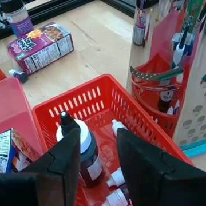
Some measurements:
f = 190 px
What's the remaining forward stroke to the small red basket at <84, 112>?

15 centimeters

